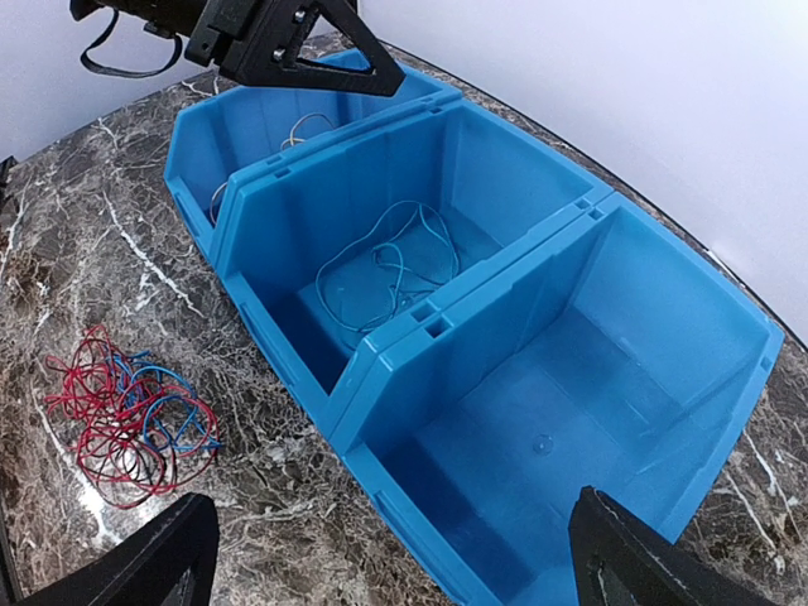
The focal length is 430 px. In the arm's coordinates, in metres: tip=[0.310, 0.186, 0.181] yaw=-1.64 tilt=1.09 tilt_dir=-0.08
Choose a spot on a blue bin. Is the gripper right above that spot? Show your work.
Blue bin: pixel (607, 365)
Going straight down, the gripper lands at: (387, 560)
Offset right in the picture ≈ 0.169 m
Offset up in the picture ≈ 0.131 m
Picture right, in the arm's axes = (cos(yaw), sin(yaw)) = (cos(-1.64), sin(-1.64)) = (-0.069, -0.998)
Picture up, in the arm's axes = (-sin(yaw), cos(yaw)) = (0.998, -0.069)
Move = offset right × picture right + offset up × picture up = 0.169 × (-0.069, -0.998) + 0.131 × (0.998, -0.069) = (0.119, -0.178) m
Goal = tip + move = (0.310, 0.186) + (0.119, -0.178) = (0.429, 0.008) m
Distance to move = √(0.119² + (-0.178)²) = 0.214 m
Lined up (within 0.02 m)? 0.214 ≥ 0.02, so no
